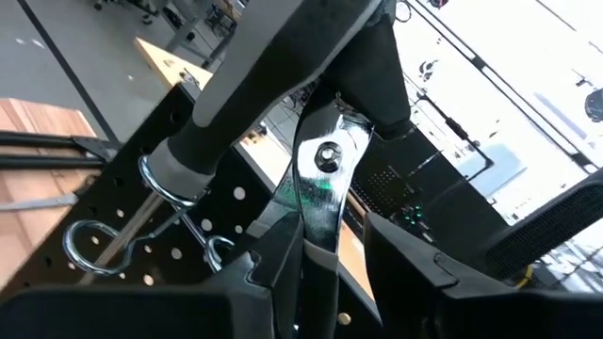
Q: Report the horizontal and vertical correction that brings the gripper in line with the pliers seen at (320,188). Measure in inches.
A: 0.2 inches left / 0.3 inches up
